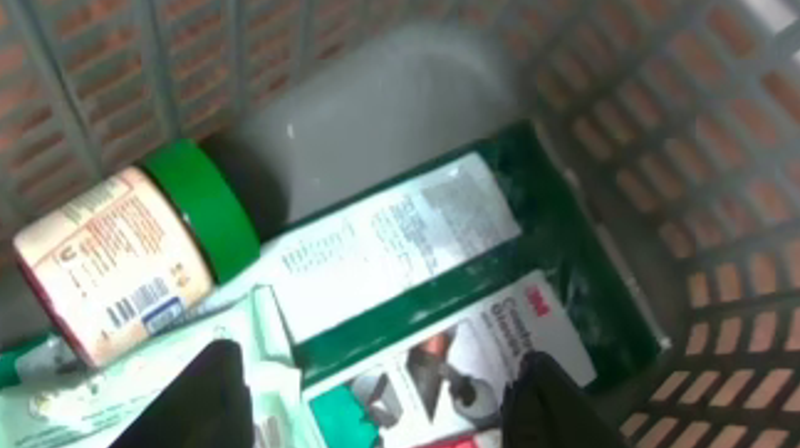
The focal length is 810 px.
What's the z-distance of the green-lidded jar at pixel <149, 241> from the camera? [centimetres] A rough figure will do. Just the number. 32
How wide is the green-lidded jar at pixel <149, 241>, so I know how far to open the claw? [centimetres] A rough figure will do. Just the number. 8
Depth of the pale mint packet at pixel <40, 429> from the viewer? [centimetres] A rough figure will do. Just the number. 32
